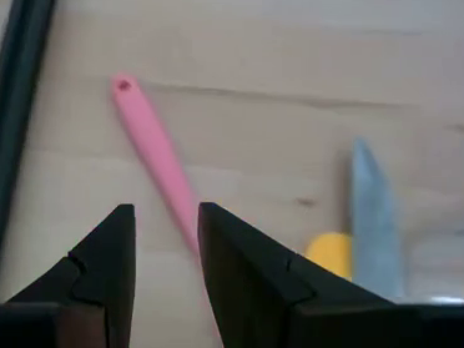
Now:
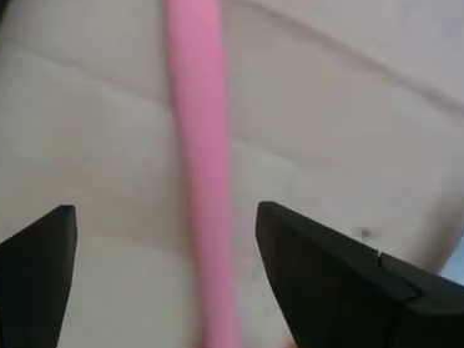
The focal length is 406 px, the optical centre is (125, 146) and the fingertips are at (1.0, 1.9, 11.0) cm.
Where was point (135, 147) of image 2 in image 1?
[127, 188]
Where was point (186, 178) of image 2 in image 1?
[166, 199]
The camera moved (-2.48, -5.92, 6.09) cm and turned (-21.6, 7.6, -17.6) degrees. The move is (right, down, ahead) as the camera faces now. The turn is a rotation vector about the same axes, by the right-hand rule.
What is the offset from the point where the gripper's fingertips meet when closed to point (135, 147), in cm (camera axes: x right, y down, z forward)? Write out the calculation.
Same point in image 1: (127, 188)
Lens distortion: small
With the camera's turn undone = (127, 188) rotated by (21.6, -7.6, 17.6) degrees = (83, 24)
Shift in y = 24 - 147 = -123 px
Pixels from centre = 24 - 146 = -122 px
Depth = (focal length * move down - pixels from centre * move ahead) / shift = (406 * (-5.92) - (-122) * 6.09) / (-123) = (-2403.52 - (-742.98)) / (-123) = -1660.54 / (-123) = 13.5 cm
Right of the camera = (x - centre x) * depth / focal length = (135 - 125) * 13.5 / 406 = 0.3 cm
Down from the camera = (y - centre y) * depth / focal length = (147 - 146) * 13.5 / 406 = 0.0 cm
Offset = (right, down, depth) - fingertips = (0.3, 0.0, 13.5) - (1.0, 1.9, 11.0) = (-0.7, -1.9, 2.5) cm
Between the fingers? no
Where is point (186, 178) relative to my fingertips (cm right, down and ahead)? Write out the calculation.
Same point in image 1: (166, 199)
Lens distortion: small
With the camera's turn undone = (166, 199) rotated by (21.6, -7.6, 17.6) degrees = (118, 48)
Shift in y = 48 - 178 = -130 px
Pixels from centre = 48 - 146 = -98 px
Depth = (focal length * move down - pixels from centre * move ahead) / shift = (406 * (-5.92) - (-98) * 6.09) / (-130) = (-2403.52 - (-596.82)) / (-130) = -1806.7 / (-130) = 13.9 cm
Right of the camera = (x - centre x) * depth / focal length = (186 - 125) * 13.9 / 406 = 2.1 cm
Down from the camera = (y - centre y) * depth / focal length = (178 - 146) * 13.9 / 406 = 1.1 cm
Offset = (right, down, depth) - fingertips = (2.1, 1.1, 13.9) - (1.0, 1.9, 11.0) = (1.1, -0.8, 2.9) cm
Between the fingers? no
